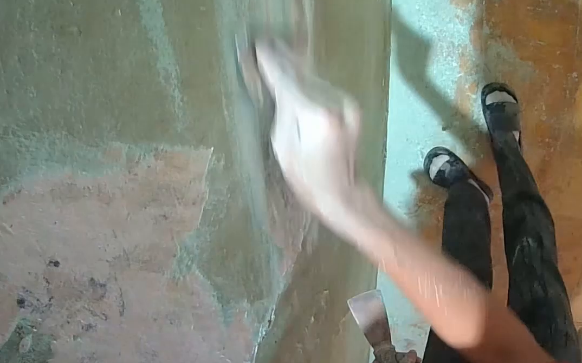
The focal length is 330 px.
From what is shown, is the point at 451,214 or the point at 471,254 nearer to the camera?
the point at 471,254

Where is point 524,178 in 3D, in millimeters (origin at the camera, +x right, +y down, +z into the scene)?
(515, -9, 610)

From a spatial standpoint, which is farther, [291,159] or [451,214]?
[451,214]

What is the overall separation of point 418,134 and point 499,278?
516mm

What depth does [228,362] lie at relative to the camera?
271 mm

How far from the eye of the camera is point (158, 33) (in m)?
0.16

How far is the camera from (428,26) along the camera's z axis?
0.83m

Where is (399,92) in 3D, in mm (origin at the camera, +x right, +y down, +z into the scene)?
(330, -280, 973)

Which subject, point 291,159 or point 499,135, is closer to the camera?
point 291,159

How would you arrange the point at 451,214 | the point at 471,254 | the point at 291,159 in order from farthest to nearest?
1. the point at 451,214
2. the point at 471,254
3. the point at 291,159

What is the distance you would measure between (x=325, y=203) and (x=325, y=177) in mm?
26

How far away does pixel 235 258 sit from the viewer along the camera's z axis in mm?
274

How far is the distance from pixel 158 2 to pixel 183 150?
0.09m

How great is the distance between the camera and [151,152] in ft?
0.57

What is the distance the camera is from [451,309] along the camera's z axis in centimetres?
27.2

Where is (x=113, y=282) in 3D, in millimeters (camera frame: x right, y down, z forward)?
(-95, 52, 152)

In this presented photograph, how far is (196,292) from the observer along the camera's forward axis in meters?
0.22

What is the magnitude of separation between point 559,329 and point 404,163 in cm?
76.0

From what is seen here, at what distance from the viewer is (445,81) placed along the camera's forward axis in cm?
88.0

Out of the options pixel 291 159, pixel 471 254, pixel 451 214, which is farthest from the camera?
pixel 451 214

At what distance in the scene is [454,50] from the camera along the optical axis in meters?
0.83

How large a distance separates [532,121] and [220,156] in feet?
3.24

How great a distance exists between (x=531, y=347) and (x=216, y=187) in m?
0.33
